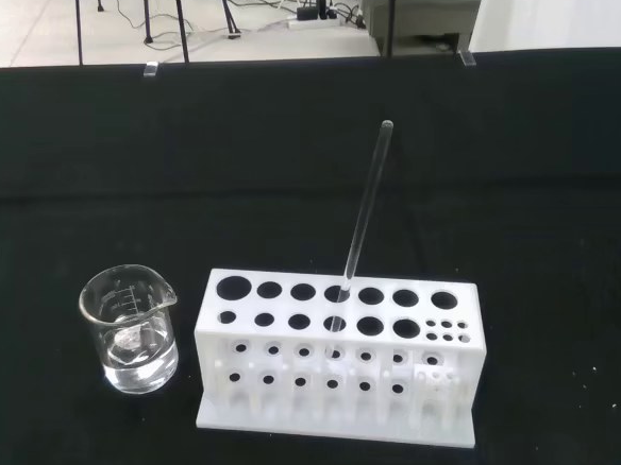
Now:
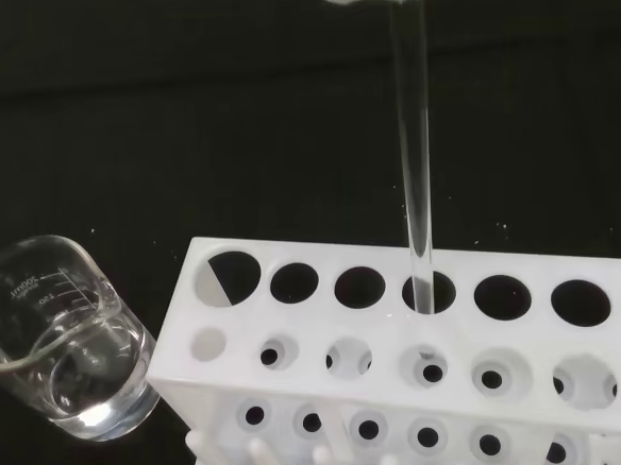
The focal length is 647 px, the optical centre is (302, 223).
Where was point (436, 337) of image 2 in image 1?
[340, 312]
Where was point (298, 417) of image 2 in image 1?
[260, 377]
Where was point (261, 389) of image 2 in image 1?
[255, 334]
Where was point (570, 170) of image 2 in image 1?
[409, 256]
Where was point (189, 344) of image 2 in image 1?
[216, 316]
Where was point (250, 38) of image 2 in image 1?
[217, 171]
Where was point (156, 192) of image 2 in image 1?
[161, 260]
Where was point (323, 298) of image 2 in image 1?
[285, 296]
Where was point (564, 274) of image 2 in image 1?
[398, 286]
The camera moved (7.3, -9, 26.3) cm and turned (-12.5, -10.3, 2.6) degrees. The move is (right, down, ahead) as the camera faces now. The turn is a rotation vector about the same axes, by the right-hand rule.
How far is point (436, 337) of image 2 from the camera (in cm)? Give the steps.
Match in image 1: (340, 312)
Lens distortion: small
With the camera's turn undone = (340, 312) rotated by (12.5, 10.3, -2.6) degrees = (460, 166)
Disparity in y = 166 - 337 = -171 px
Pixels from centre = 166 - 223 = -57 px
Depth = (focal length * move down - pixels from centre * move ahead) / disparity = (647 * (-9) - (-57) * 26.3) / (-171) = (-5823 - (-1499.1)) / (-171) = -4323.9 / (-171) = 25.3 cm
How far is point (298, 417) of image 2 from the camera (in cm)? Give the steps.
Match in image 1: (260, 377)
Lens distortion: small
With the camera's turn undone = (260, 377) rotated by (12.5, 10.3, -2.6) degrees = (380, 232)
Disparity in y = 232 - 417 = -185 px
Pixels from centre = 232 - 223 = 9 px
Depth = (focal length * move down - pixels from centre * move ahead) / disparity = (647 * (-9) - 9 * 26.3) / (-185) = (-5823 - 236.7) / (-185) = -6059.7 / (-185) = 32.8 cm
